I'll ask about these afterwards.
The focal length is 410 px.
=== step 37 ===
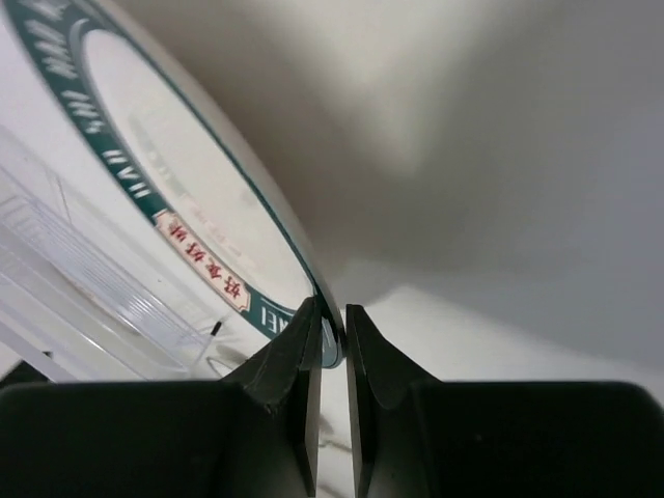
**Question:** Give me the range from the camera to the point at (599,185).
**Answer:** about 9.0 centimetres

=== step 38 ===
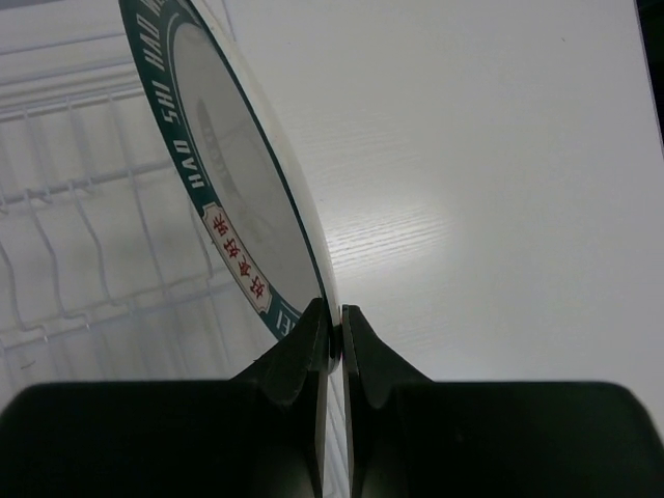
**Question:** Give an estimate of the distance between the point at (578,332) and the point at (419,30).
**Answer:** about 33.3 centimetres

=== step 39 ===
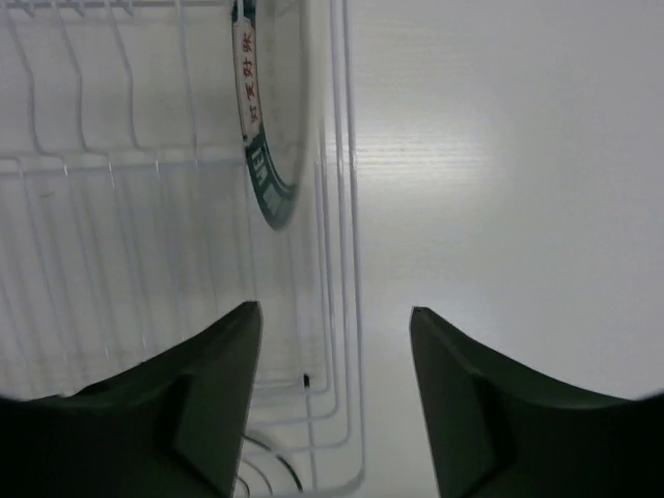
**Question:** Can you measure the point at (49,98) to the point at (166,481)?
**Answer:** about 31.9 centimetres

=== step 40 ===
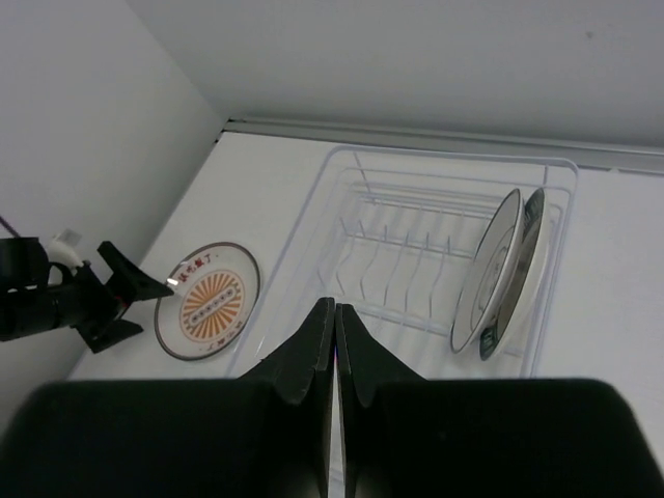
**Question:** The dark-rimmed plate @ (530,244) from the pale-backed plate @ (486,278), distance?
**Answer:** about 9.3 centimetres

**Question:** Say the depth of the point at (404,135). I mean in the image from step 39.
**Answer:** about 31.9 centimetres

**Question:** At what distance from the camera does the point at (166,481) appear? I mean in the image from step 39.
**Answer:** about 6.9 centimetres

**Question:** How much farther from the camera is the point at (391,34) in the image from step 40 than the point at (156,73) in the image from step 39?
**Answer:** 27.3 centimetres

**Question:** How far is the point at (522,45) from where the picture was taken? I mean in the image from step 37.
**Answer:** about 7.8 centimetres

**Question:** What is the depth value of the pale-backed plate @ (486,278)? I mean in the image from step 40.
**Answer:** about 43.1 centimetres

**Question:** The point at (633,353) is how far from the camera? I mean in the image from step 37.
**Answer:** about 12.3 centimetres

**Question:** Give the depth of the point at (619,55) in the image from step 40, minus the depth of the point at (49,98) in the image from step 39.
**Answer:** 17.1 centimetres

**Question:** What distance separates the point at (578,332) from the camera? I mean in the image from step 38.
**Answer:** about 40.7 centimetres

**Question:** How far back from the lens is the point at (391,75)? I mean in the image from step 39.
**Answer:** about 30.7 centimetres

